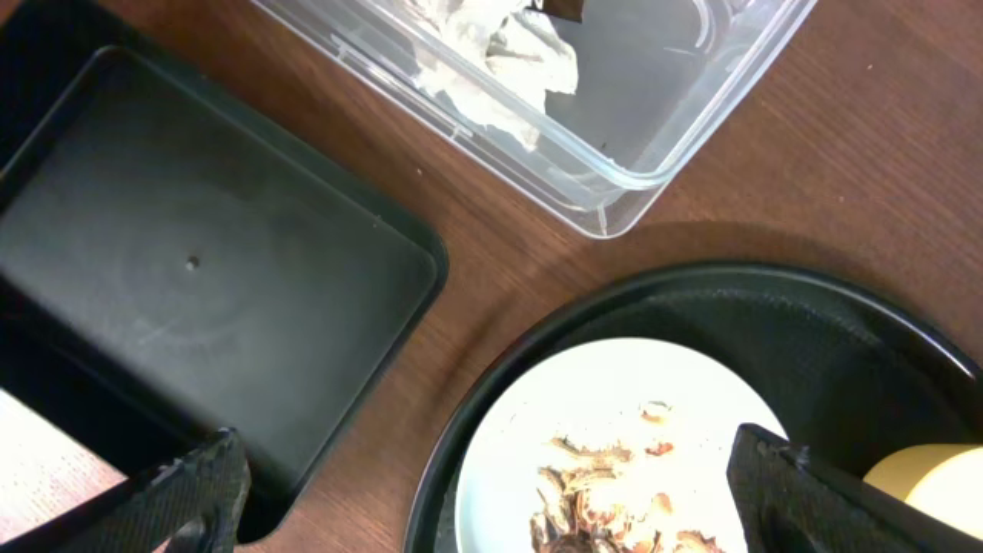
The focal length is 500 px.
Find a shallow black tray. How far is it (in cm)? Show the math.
Pixel: (223, 278)
Edge pixels: (48, 418), (252, 111)
Apparent size = √((252 - 48)² + (418 - 111)²) = 369 px
True size ≈ 19.6 cm
Distance = focal length × true size / apparent size = 500 × 19.6 / 369 = 26.6 cm
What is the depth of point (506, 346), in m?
0.293
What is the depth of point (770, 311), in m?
0.293
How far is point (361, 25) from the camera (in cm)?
30.5
